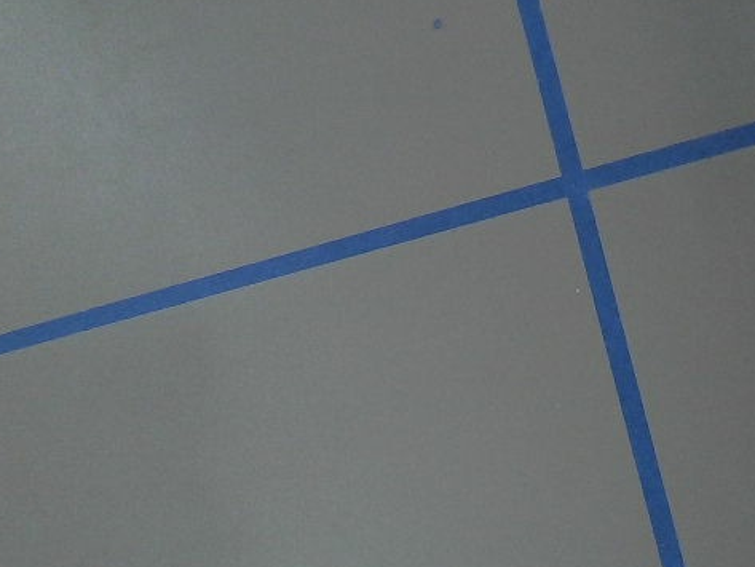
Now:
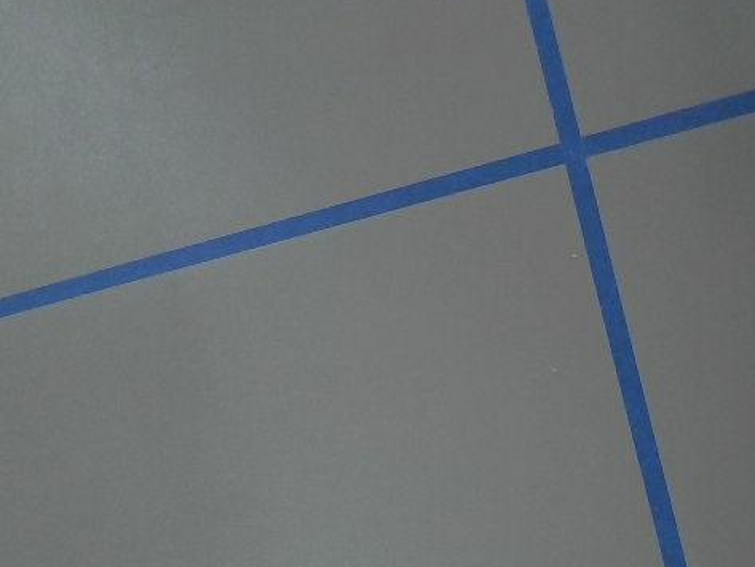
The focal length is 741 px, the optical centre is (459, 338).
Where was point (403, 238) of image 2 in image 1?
[404, 273]
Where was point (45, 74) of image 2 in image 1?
[41, 109]
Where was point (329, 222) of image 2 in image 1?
[329, 257]
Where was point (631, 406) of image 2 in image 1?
[636, 441]
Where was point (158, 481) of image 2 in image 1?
[160, 519]
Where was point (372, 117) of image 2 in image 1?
[372, 151]
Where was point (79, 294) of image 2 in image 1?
[77, 331]
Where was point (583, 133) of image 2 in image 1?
[585, 166]
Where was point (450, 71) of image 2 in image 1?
[450, 104]
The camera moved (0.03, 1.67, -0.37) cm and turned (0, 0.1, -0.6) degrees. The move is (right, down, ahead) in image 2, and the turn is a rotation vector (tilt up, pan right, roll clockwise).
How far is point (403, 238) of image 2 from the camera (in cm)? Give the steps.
In image 1: (404, 273)
Lens distortion: small
With the camera's turn undone = (404, 273) rotated by (0, -0.1, 0.6) degrees = (403, 272)
Shift in y = 272 - 238 = 34 px
Pixels from centre = 272 - 338 = -66 px
Depth = (focal length * move down - pixels from centre * move ahead) / shift = (741 * 1.67 - (-66) * (-0.37)) / 34 = (1237.47 - 24.42) / 34 = 1213.05 / 34 = 35.7 cm
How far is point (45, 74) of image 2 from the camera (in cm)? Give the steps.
In image 1: (41, 109)
Lens distortion: small
With the camera's turn undone = (41, 109) rotated by (0, -0.1, 0.6) degrees = (42, 104)
Shift in y = 104 - 74 = 30 px
Pixels from centre = 104 - 338 = -234 px
Depth = (focal length * move down - pixels from centre * move ahead) / shift = (741 * 1.67 - (-234) * (-0.37)) / 30 = (1237.47 - 86.58) / 30 = 1150.89 / 30 = 38.4 cm
